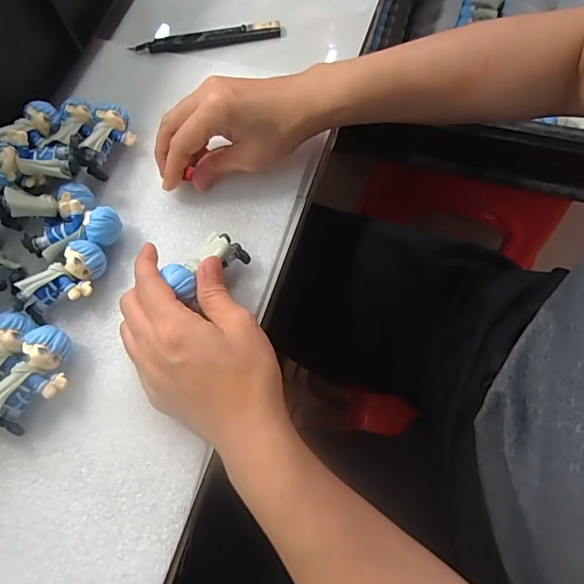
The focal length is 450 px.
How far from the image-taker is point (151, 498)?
0.266 meters

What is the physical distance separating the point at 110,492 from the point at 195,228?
0.174 meters

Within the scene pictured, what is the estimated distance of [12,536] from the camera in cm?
26.1

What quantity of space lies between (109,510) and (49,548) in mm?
36

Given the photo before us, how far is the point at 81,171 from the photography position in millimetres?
332

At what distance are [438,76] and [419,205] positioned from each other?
1.643 ft

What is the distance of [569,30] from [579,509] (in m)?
0.282

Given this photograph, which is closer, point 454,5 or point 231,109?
point 231,109

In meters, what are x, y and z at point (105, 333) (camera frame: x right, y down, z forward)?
(-0.126, 0.026, 0.300)

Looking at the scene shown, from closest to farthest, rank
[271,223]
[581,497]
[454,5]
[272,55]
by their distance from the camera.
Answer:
[581,497]
[271,223]
[272,55]
[454,5]

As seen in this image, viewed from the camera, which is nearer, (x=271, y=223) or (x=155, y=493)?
(x=155, y=493)

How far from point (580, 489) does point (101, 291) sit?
0.295 metres

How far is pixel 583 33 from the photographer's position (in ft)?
0.952

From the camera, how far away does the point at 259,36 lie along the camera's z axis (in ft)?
1.280

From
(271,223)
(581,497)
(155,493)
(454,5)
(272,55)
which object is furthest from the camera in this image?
(454,5)

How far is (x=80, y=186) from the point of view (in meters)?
0.311

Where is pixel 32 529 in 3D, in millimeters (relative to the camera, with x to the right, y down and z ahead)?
(-147, 131, 262)

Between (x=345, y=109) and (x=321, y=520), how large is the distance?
0.240 m

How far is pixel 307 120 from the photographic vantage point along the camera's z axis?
29.1 centimetres

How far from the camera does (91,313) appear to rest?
1.001 feet

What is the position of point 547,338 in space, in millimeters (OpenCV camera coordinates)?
(185, 31, 350)

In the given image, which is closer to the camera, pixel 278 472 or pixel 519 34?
pixel 278 472

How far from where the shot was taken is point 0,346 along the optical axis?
0.900 feet
